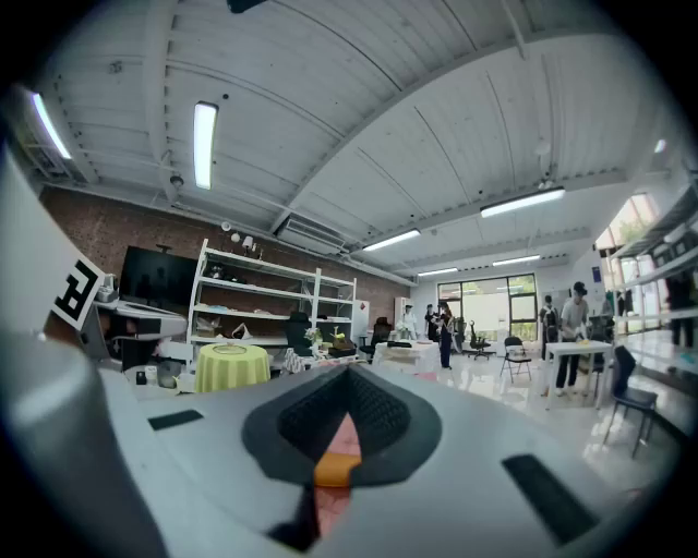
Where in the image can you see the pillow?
(336, 470)

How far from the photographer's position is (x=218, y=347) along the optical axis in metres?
1.219

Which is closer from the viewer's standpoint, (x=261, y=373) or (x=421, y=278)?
(x=261, y=373)

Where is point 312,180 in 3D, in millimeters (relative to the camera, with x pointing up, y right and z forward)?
(1257, -454, 1804)

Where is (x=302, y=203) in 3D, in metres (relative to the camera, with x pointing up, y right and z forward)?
(1.334, -0.782, 2.542)

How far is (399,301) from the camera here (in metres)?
5.530

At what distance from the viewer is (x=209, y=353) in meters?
1.033

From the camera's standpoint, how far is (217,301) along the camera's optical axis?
2.404 m

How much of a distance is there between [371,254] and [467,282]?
3423mm

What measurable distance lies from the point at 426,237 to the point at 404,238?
1.050 metres

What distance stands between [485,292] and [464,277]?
2.827ft

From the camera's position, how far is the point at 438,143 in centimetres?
131.9

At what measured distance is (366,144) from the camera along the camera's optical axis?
1464 millimetres

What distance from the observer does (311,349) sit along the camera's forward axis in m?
1.842

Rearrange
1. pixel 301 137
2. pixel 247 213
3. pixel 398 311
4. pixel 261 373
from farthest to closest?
pixel 398 311
pixel 247 213
pixel 301 137
pixel 261 373

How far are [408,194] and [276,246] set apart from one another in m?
2.698

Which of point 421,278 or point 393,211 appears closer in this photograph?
point 393,211

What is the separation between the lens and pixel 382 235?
11.218 feet
